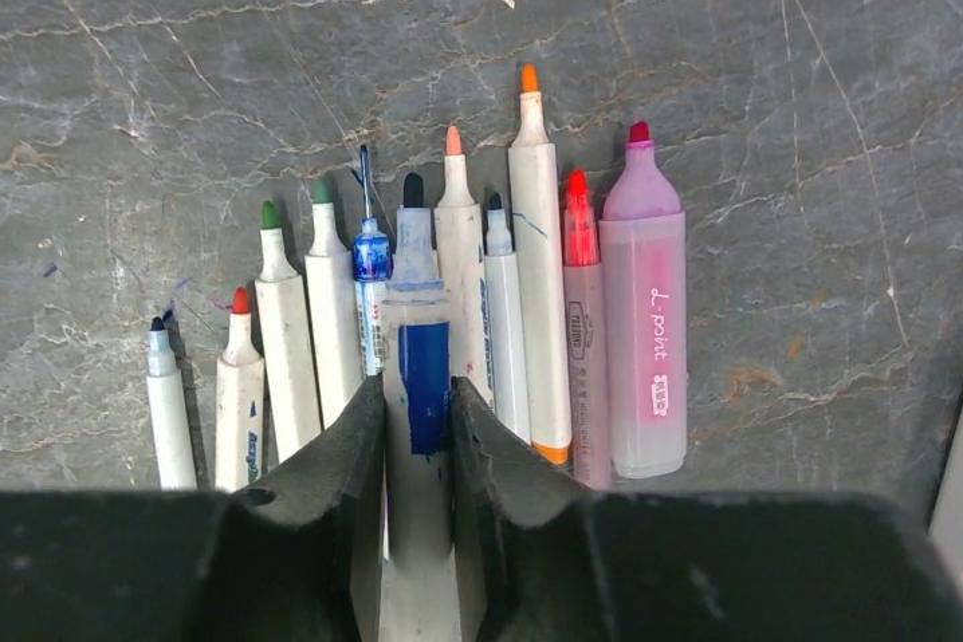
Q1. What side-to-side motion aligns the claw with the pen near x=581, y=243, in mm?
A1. Close to 44mm to the right.

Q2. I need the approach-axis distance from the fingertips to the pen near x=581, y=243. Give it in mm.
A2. Roughly 36mm ahead of the tips.

